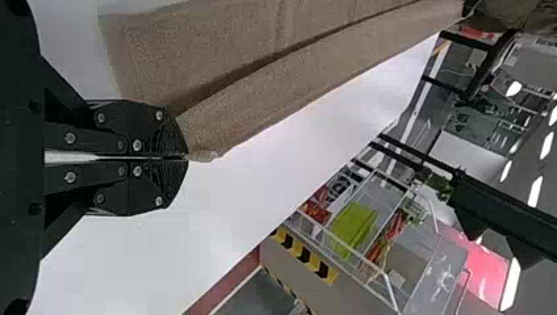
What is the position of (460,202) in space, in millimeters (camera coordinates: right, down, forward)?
(1329, 348, 2118)

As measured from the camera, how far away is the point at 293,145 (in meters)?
0.545

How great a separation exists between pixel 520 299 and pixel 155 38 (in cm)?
550.6

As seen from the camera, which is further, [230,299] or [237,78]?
[230,299]

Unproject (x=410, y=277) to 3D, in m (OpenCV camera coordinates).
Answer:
(1.039, 0.988, 2.303)

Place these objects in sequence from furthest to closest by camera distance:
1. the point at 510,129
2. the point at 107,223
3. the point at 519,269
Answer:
the point at 510,129 > the point at 519,269 > the point at 107,223

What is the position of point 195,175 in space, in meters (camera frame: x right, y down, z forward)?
(-0.115, 0.025, 0.373)

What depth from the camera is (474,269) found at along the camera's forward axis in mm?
2484

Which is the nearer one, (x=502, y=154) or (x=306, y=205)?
(x=306, y=205)

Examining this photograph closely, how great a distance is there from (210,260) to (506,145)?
11.506m

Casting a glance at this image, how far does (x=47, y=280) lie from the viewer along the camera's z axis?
0.931ft

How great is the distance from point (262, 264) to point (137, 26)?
10.220ft

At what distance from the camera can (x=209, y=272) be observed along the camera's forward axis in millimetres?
542

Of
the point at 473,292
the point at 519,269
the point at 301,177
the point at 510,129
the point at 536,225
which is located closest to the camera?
the point at 301,177

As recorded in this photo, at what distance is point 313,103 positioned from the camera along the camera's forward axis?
0.523m

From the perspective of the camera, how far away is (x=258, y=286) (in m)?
3.529

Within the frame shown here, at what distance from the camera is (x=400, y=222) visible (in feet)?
6.287

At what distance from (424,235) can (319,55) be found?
7.825ft

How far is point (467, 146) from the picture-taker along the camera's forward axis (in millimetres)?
9914

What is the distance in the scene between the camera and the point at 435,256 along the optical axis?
1.933 m

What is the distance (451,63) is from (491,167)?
559.0 cm

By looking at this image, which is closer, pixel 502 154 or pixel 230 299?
pixel 230 299

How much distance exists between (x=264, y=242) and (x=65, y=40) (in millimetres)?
2715
